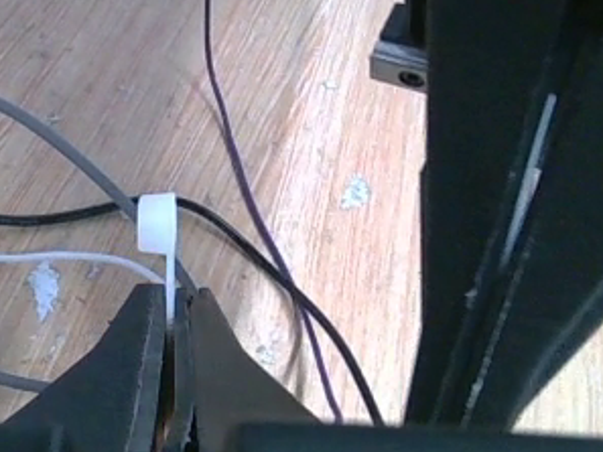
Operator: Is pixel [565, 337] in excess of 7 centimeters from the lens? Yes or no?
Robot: yes
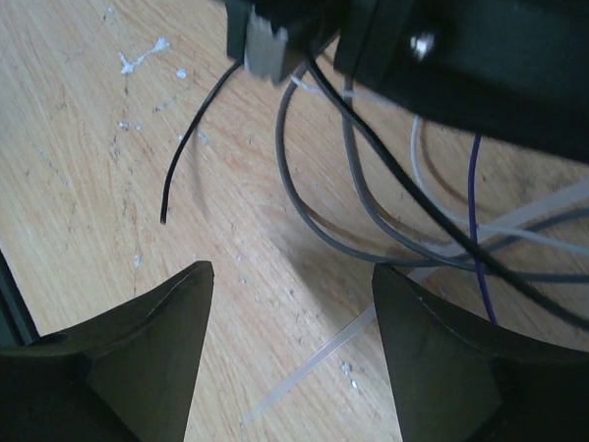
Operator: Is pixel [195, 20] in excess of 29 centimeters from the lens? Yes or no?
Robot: no
